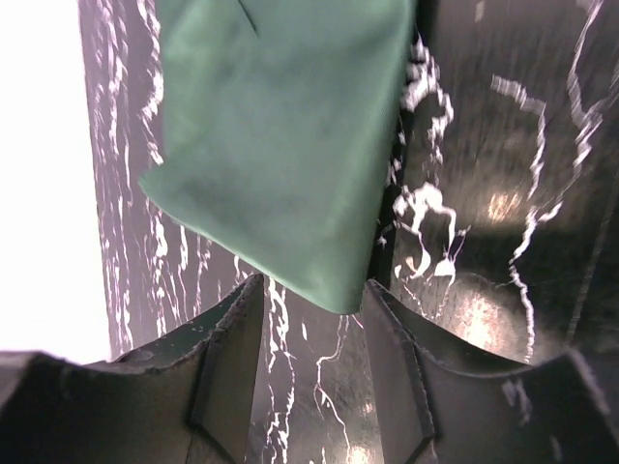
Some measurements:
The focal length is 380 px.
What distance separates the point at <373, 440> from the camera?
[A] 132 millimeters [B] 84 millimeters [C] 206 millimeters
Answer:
[C] 206 millimeters
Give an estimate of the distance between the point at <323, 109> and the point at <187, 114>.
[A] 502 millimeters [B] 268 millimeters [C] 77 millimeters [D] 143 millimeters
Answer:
[D] 143 millimeters
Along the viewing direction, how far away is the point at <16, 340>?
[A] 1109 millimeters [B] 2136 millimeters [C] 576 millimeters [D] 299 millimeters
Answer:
[C] 576 millimeters
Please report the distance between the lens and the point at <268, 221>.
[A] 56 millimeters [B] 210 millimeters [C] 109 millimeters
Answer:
[B] 210 millimeters
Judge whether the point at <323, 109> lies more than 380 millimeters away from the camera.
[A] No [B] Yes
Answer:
[A] No
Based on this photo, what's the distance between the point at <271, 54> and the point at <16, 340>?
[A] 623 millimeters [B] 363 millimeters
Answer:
[A] 623 millimeters
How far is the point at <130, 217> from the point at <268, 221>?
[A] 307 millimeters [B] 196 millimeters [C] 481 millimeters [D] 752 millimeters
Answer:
[A] 307 millimeters
